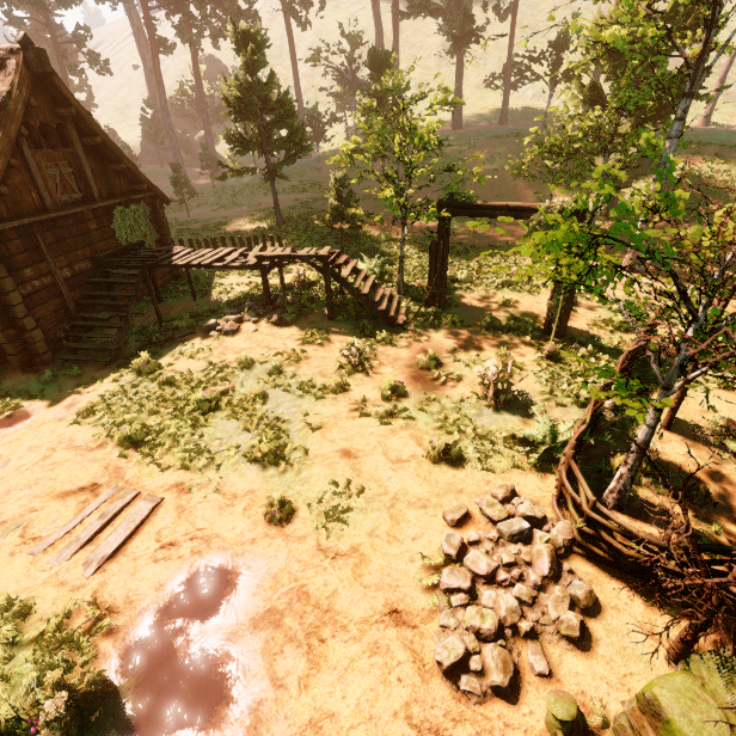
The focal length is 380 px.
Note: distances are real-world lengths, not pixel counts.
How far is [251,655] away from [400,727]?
1.84m

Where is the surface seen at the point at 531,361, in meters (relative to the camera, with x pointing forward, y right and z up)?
(10.26, 4.36, 0.18)

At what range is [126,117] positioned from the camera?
204 feet

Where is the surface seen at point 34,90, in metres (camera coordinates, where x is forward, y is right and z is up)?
(11.13, -9.86, 8.20)

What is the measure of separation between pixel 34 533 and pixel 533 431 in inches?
336

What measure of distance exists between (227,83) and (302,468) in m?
19.5

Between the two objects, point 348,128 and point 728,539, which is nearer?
point 728,539

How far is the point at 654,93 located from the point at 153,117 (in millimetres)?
43569

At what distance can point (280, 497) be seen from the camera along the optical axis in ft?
20.3

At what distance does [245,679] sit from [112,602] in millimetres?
2140

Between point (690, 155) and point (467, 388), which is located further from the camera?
point (690, 155)

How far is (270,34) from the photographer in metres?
65.6

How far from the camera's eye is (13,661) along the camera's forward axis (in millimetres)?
4379

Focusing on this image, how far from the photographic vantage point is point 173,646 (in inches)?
184

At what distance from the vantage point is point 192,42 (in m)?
33.0

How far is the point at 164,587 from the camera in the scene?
5262mm

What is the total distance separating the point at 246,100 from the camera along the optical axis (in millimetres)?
17280

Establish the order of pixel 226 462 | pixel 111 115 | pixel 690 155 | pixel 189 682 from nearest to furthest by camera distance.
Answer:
pixel 189 682 → pixel 226 462 → pixel 690 155 → pixel 111 115

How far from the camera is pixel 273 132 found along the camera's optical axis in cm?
1896

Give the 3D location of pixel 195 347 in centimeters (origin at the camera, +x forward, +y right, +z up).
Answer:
(1091, -495, 61)

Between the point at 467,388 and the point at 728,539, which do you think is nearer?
the point at 728,539

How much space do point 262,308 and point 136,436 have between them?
5.92 metres

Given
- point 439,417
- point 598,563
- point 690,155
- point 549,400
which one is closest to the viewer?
point 598,563
